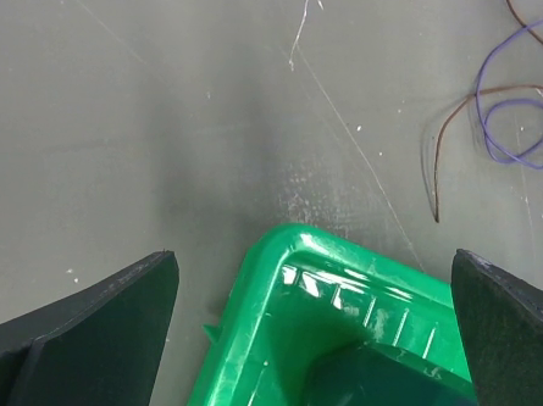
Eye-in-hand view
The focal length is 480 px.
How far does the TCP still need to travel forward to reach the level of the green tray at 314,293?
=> 2.1 in
